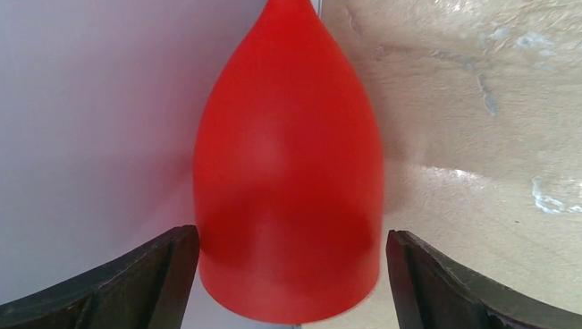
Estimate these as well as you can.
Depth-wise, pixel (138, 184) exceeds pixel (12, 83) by 4 cm.
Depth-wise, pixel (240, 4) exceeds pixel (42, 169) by 4 cm.
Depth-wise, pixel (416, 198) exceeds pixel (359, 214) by 5 cm.
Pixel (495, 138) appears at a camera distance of 16 cm.
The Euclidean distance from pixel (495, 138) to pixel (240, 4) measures 12 cm.
